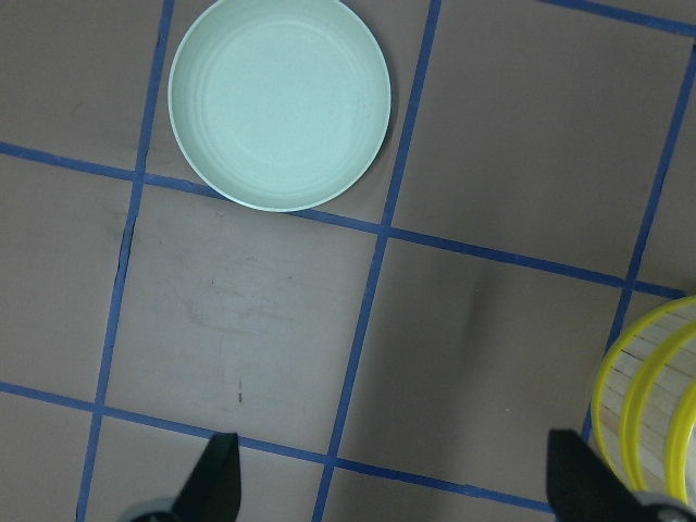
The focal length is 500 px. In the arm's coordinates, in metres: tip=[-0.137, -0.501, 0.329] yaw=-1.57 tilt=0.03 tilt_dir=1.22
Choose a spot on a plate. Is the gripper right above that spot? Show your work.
Plate: pixel (278, 92)
Going straight down, the gripper lands at: (372, 288)
Offset right in the image: about -0.088 m
Offset up in the image: about 0.186 m
Image right, in the arm's axes = (cos(yaw), sin(yaw)) = (cos(-1.57), sin(-1.57)) = (0.001, -1.000)
Image up, in the arm's axes = (-sin(yaw), cos(yaw)) = (1.000, 0.001)
Move = offset right * image right + offset up * image up = -0.088 * (0.001, -1.000) + 0.186 * (1.000, 0.001) = (0.186, 0.088) m
Goal = tip + move = (-0.137, -0.501) + (0.186, 0.088) = (0.049, -0.413) m
Distance to move = sqrt(0.186^2 + 0.088^2) = 0.206 m
Lined up (within 0.02 m)? 0.206 >= 0.02, so no
